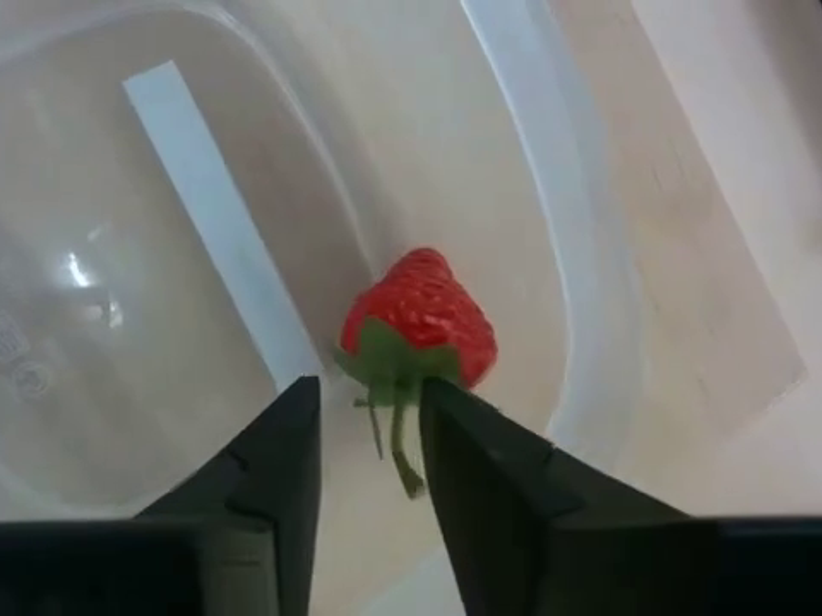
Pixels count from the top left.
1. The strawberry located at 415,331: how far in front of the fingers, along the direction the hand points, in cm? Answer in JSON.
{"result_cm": 1.1}
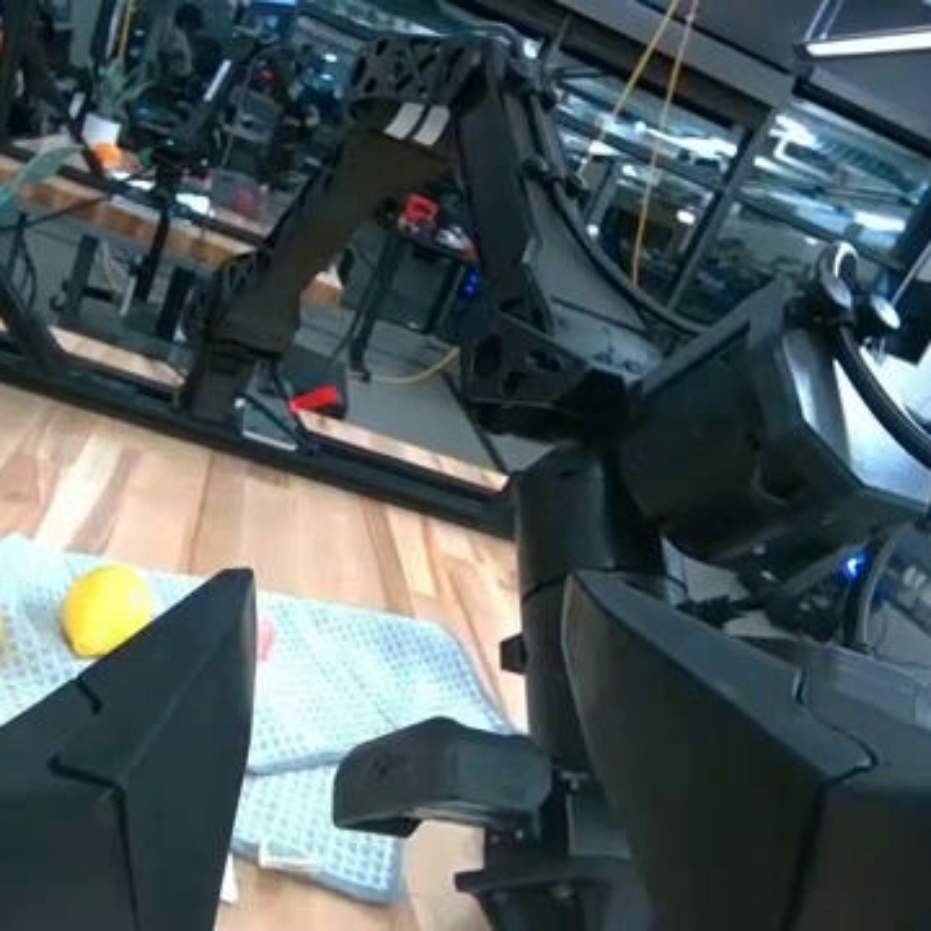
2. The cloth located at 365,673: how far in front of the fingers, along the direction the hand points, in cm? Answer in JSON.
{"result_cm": 34.3}
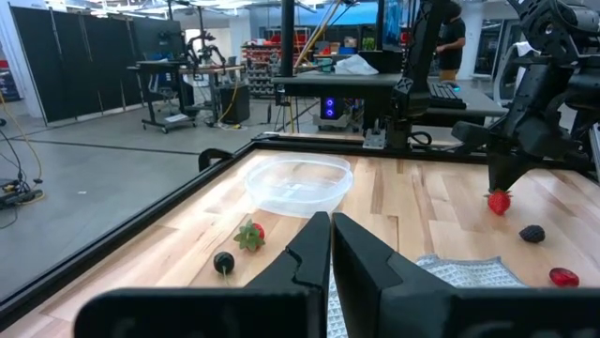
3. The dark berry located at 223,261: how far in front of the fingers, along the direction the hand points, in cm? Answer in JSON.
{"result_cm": 20.1}
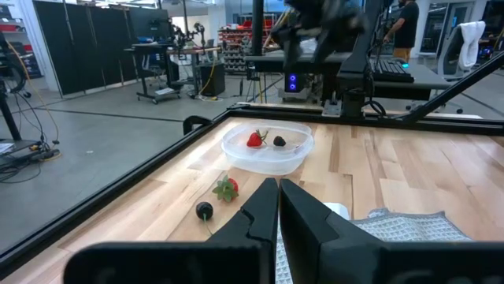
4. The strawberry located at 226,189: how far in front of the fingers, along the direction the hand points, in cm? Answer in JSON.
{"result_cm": 25.2}
